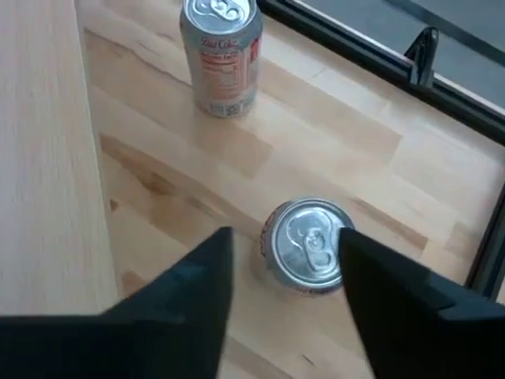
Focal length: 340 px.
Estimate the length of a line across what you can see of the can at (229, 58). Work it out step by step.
Actual size ≈ 5.8 cm
Edge pixels: (187, 58), (258, 58)
Apparent size = 258 - 187 = 71 px
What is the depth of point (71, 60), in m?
0.21
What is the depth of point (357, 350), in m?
0.30
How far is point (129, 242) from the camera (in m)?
0.32
